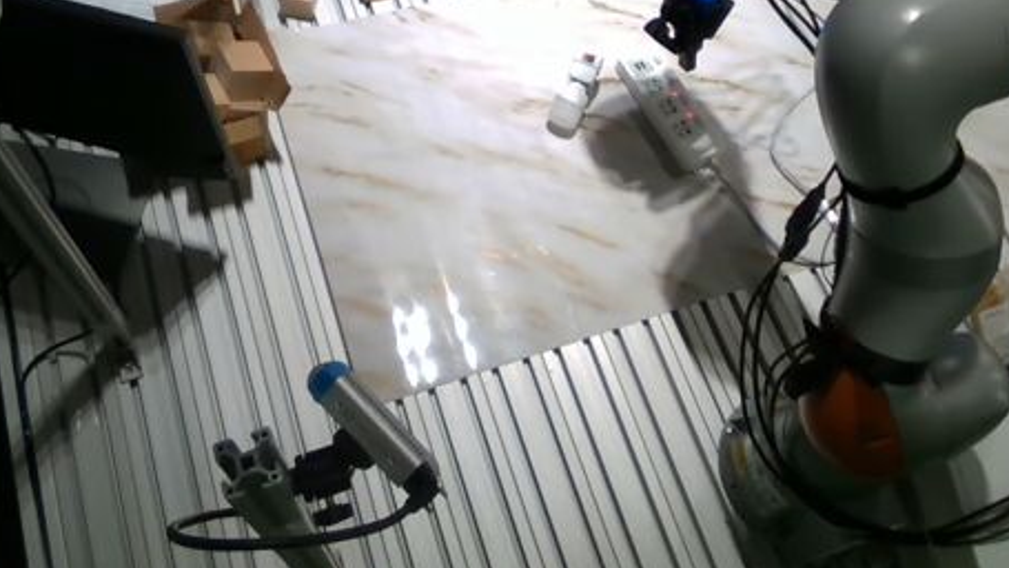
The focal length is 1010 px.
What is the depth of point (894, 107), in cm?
79.6
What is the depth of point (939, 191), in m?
0.842
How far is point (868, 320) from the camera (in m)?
0.927
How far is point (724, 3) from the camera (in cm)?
129.4
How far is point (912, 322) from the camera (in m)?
0.906
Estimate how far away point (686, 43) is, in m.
1.296
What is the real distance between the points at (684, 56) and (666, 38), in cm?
5.8
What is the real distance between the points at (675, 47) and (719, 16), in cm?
7.2
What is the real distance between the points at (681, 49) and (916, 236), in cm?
50.7
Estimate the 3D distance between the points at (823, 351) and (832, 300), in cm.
5.0
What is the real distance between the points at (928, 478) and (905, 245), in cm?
25.1
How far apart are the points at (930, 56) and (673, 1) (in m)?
0.493
